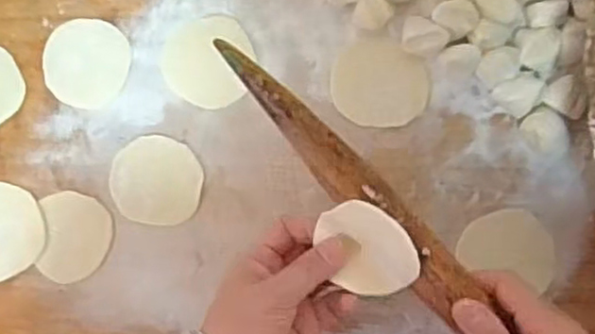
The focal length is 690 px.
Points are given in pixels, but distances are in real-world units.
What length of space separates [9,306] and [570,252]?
405 millimetres

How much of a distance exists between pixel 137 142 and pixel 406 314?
230mm

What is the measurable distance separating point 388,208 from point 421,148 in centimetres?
11.2

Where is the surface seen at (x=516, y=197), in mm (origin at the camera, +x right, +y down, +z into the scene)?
(153, 22, 498)

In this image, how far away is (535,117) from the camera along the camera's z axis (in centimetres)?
49.1

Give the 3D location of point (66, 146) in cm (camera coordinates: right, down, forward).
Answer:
(-17.3, -1.5, 50.4)

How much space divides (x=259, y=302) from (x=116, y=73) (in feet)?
0.702

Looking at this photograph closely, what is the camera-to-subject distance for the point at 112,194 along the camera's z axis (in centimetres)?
50.0

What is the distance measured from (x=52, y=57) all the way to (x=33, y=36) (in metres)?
0.022

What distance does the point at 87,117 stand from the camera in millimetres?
505

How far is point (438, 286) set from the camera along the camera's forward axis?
40.1cm

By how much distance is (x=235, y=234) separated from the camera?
1.637ft

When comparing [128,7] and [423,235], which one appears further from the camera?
[128,7]

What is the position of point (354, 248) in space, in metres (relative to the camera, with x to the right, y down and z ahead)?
(0.033, 0.049, 0.413)

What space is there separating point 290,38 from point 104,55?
0.457 feet

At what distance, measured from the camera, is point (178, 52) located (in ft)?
1.659

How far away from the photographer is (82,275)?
49.8 centimetres

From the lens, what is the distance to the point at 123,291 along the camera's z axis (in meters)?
0.499

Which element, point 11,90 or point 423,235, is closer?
point 423,235

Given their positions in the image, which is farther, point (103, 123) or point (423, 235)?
point (103, 123)

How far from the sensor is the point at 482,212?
49.9 cm
